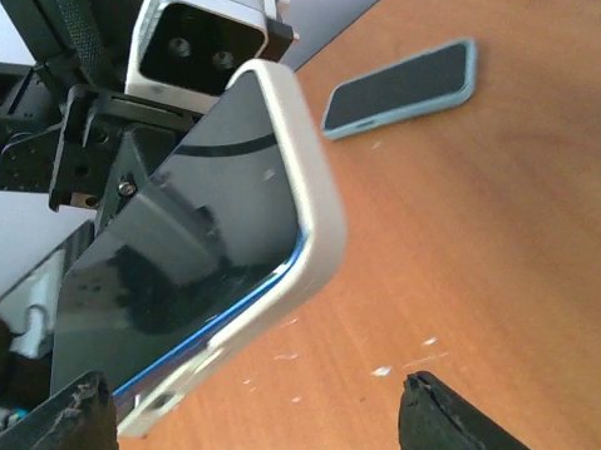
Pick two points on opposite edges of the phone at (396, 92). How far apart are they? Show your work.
Physical size: about 15.5 cm
Edge pixels: (322, 119), (476, 65)
Size in pixels = sqrt((476 - 322)^2 + (119 - 65)^2) = 163 px
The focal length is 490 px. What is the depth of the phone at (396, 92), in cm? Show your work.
Depth = focal length * physical size / size in pixels = 490 * 15.5 / 163 = 46.6 cm
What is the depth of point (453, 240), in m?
0.356
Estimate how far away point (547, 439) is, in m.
0.255
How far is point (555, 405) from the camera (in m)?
0.261
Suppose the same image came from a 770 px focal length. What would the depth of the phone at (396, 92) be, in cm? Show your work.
Depth = focal length * physical size / size in pixels = 770 * 15.5 / 163 = 73.2 cm
